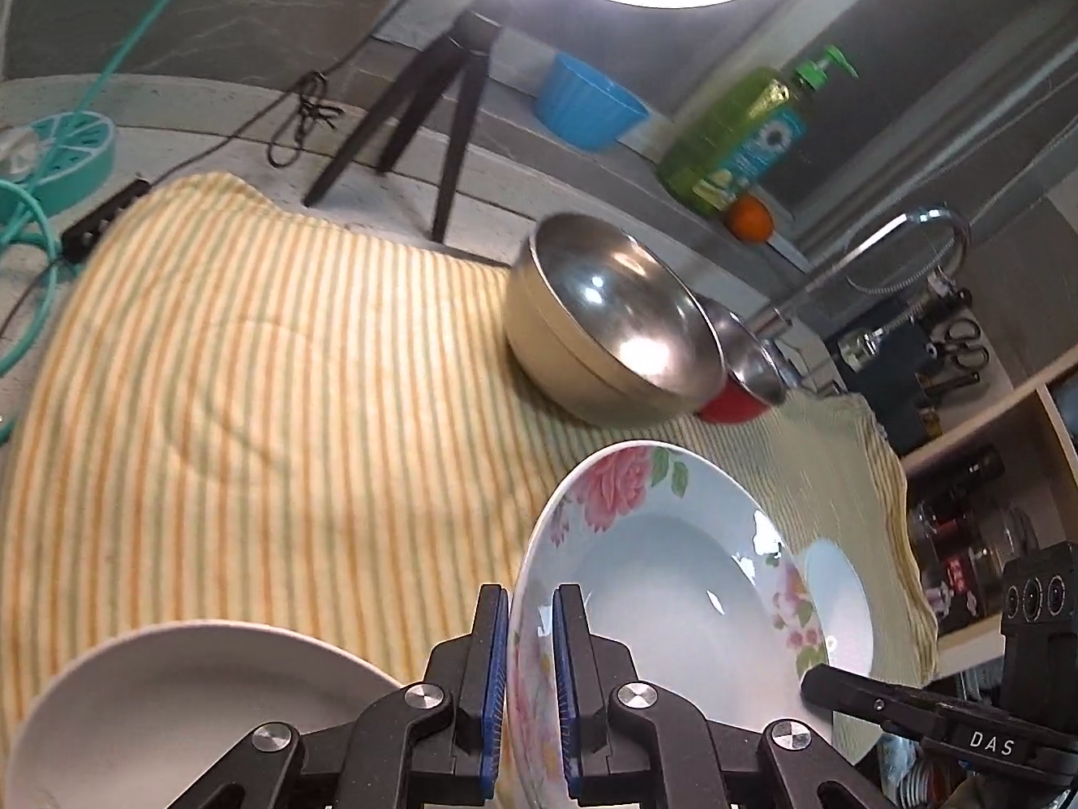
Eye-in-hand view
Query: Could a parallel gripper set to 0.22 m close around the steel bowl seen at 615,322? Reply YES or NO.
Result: YES
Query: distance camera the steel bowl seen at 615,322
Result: 0.315 m
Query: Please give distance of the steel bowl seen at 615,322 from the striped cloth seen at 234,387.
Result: 0.232 m
